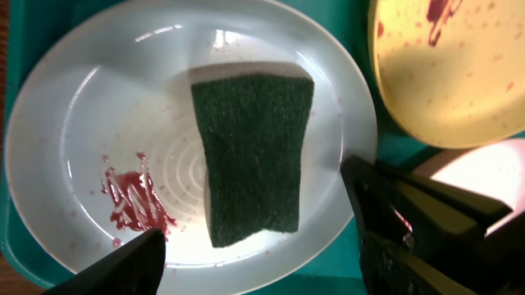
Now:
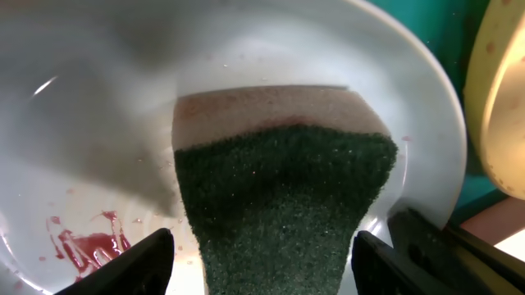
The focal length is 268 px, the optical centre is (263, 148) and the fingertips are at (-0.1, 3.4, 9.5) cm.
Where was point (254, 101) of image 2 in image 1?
[235, 66]
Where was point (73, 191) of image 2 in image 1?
[119, 135]
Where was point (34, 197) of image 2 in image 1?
[94, 139]
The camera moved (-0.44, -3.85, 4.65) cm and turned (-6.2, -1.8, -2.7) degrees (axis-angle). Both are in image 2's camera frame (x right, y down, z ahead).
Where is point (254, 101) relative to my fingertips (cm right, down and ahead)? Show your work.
Match in image 1: (235, 66)
Lens distortion: small
Corrected for the turn = (235, 66) rotated by (6.2, 1.8, 2.7) degrees = (247, 32)
Disparity in y = 32 - 101 = -69 px
Pixels from centre = 32 - 148 = -116 px
Depth = (focal length * move down - pixels from centre * move ahead) / disparity = (268 * (-3.85) - (-116) * 4.65) / (-69) = (-1031.8 - (-539.4)) / (-69) = -492.4 / (-69) = 7.1 cm
Right of the camera = (x - centre x) * depth / focal length = (254 - 263) * 7.1 / 268 = -0.2 cm
Down from the camera = (y - centre y) * depth / focal length = (101 - 148) * 7.1 / 268 = -1.2 cm
From the fingertips = (right, down, depth) - fingertips = (-0.2, -1.2, 7.1) - (-0.1, 3.4, 9.5) = (-0.1, -4.6, -2.4) cm
Between the fingers? no
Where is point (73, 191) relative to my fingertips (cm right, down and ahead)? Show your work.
Match in image 1: (119, 135)
Lens distortion: small
Corrected for the turn = (119, 135) rotated by (6.2, 1.8, 2.7) degrees = (129, 100)
Disparity in y = 100 - 191 = -91 px
Pixels from centre = 100 - 148 = -48 px
Depth = (focal length * move down - pixels from centre * move ahead) / disparity = (268 * (-3.85) - (-48) * 4.65) / (-91) = (-1031.8 - (-223.2)) / (-91) = -808.6 / (-91) = 8.9 cm
Right of the camera = (x - centre x) * depth / focal length = (73 - 263) * 8.9 / 268 = -6.3 cm
Down from the camera = (y - centre y) * depth / focal length = (191 - 148) * 8.9 / 268 = 1.4 cm
From the fingertips = (right, down, depth) - fingertips = (-6.3, 1.4, 8.9) - (-0.1, 3.4, 9.5) = (-6.2, -2.0, -0.6) cm
Between the fingers? no
